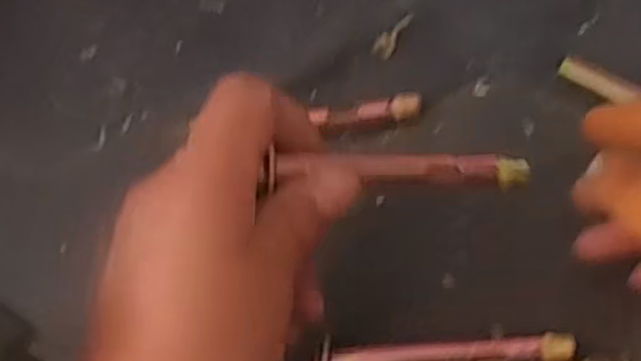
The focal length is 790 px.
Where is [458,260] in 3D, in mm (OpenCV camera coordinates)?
(58, 34, 326)

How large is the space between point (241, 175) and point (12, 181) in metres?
0.180

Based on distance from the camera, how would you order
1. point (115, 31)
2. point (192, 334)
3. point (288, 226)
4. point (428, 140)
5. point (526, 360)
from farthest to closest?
point (115, 31)
point (428, 140)
point (526, 360)
point (288, 226)
point (192, 334)

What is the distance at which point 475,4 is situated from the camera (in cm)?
38.9

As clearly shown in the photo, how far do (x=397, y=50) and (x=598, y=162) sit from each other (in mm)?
156

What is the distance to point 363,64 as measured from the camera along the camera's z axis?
0.387 metres

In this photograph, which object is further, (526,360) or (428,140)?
(428,140)

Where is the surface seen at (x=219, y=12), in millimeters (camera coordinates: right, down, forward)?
(-48, -82, 411)

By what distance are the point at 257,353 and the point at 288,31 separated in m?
0.199

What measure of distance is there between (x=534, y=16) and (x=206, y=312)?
0.766 ft

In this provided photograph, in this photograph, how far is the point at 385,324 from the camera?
12.65 inches

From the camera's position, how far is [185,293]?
0.777ft

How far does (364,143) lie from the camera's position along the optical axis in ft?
1.202

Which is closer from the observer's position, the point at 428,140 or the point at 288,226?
the point at 288,226

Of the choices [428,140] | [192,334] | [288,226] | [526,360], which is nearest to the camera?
[192,334]

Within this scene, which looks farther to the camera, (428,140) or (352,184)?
(428,140)

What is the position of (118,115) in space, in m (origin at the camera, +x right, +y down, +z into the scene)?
(-0.094, -0.029, 0.393)

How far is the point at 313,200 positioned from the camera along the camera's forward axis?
275 mm

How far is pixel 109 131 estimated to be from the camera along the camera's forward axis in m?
0.391

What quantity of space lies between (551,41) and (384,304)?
0.504 ft

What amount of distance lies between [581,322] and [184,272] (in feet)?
0.535

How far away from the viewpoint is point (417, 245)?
0.334 metres

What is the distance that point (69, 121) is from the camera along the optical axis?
0.396 meters
